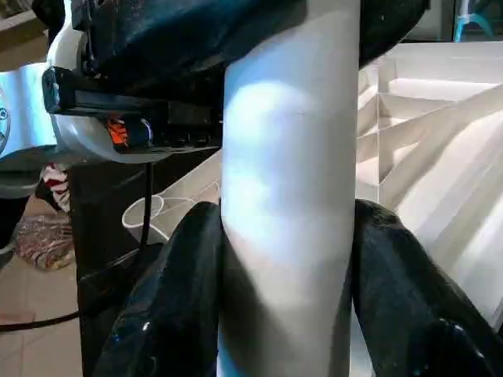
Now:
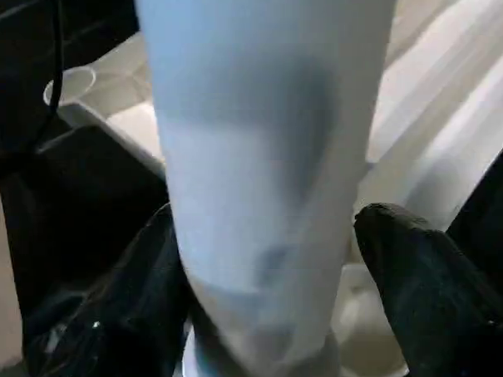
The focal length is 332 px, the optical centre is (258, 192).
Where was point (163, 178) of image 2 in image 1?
hidden
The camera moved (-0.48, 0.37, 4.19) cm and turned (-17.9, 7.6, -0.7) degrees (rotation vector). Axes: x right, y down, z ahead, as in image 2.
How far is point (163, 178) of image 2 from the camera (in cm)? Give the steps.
In image 1: hidden, so can't triangulate
Estimated depth ≈ 24.9 cm
